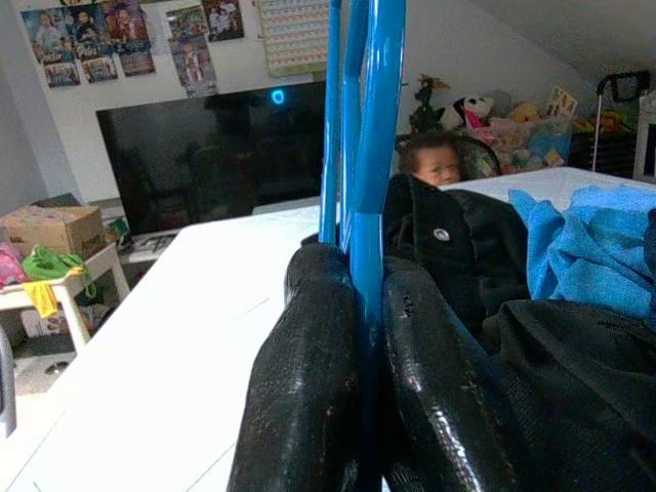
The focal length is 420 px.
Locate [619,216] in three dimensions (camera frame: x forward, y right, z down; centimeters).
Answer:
(22.9, 15.8, -1.5)

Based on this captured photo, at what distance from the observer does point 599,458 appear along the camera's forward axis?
0.136 meters

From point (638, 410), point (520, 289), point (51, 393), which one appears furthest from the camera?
point (51, 393)

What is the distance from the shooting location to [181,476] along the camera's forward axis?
27.9cm

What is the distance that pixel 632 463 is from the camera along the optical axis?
0.133m

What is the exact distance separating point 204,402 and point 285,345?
0.327 meters

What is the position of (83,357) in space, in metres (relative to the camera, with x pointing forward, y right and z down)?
(0.442, -0.266, 0.121)

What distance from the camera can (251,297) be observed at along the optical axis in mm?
539

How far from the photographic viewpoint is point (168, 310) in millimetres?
529

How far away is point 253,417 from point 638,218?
241mm

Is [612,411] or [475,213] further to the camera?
[475,213]

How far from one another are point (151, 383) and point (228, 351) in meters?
0.076

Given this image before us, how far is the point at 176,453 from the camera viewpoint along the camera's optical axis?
11.79 inches

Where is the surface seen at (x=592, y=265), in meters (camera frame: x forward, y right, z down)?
(0.220, 0.138, 0.012)

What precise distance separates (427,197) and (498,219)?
0.183 feet

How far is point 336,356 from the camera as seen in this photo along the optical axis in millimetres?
61

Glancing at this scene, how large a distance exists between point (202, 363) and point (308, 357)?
1.253 ft

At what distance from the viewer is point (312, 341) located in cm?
6.2

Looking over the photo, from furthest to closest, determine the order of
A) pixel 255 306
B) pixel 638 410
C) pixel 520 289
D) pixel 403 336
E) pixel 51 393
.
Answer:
pixel 255 306
pixel 51 393
pixel 520 289
pixel 638 410
pixel 403 336

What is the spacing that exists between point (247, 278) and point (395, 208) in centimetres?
32.5

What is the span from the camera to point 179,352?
433 millimetres

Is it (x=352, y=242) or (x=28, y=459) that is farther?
(x=28, y=459)

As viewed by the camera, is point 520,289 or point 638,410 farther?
point 520,289
